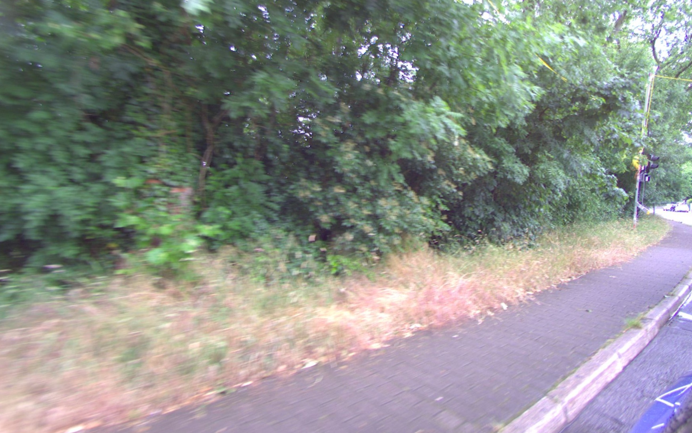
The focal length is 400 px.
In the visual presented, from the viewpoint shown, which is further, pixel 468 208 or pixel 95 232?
pixel 468 208

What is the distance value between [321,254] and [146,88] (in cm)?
298

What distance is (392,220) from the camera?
5130 mm

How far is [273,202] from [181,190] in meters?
1.07

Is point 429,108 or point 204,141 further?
point 204,141

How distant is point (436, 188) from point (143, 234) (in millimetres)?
4444

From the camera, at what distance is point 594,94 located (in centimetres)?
747

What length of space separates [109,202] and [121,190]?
42 cm

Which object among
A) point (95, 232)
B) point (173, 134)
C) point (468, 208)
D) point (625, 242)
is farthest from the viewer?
point (625, 242)

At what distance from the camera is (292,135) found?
5044 millimetres

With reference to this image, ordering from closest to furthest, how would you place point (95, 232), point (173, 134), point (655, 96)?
1. point (95, 232)
2. point (173, 134)
3. point (655, 96)

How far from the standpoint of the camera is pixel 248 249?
4683mm

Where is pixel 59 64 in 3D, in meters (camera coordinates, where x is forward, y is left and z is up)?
(3.21, 2.33, 1.19)

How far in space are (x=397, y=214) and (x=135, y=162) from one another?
326 centimetres

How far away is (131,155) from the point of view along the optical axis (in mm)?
3940

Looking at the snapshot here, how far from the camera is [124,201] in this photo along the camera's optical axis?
3.81 meters

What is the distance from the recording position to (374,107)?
15.8 ft

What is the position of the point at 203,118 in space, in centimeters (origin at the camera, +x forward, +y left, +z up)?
(459, 166, 110)

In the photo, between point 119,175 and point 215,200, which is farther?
point 215,200

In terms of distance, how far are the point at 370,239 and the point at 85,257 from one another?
10.8 ft

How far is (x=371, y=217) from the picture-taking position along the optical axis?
5.41m

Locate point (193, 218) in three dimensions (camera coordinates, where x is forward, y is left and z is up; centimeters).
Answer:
(459, 175, -1)

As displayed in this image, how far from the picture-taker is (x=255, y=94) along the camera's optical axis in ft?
12.6
